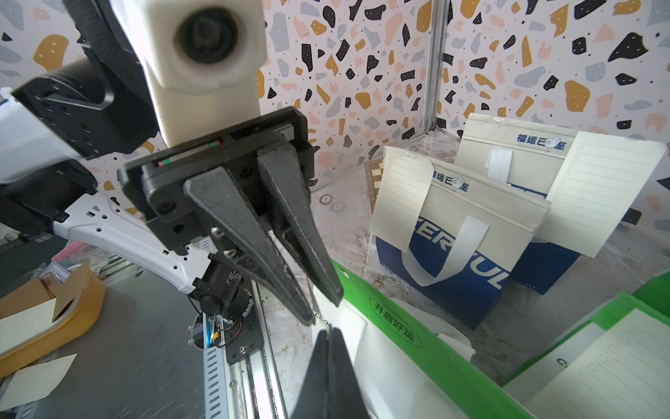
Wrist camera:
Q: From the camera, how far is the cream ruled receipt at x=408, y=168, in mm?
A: 324
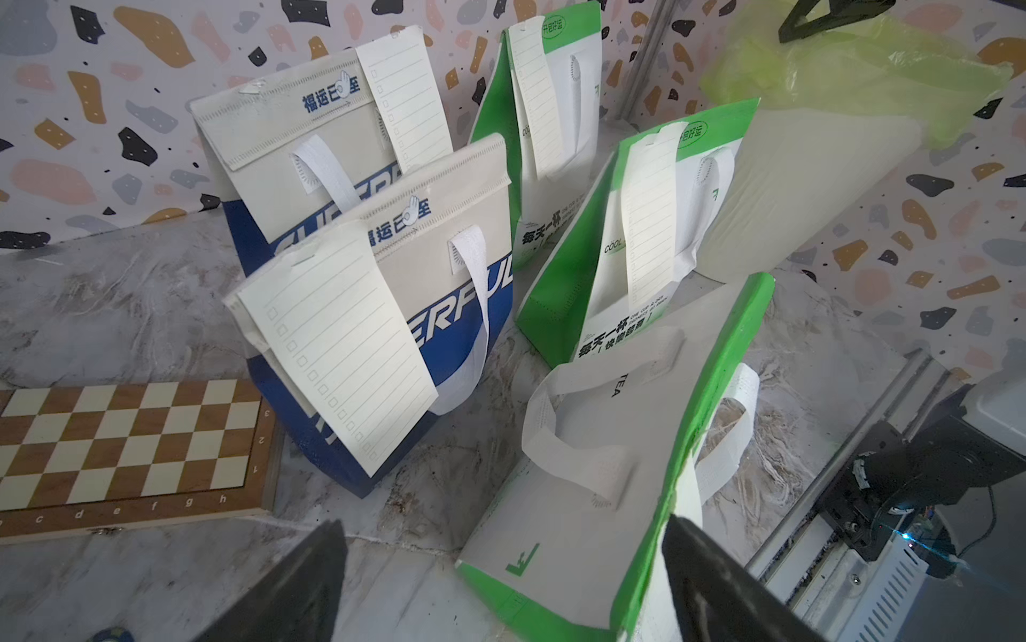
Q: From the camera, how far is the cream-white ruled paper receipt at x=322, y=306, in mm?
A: 179
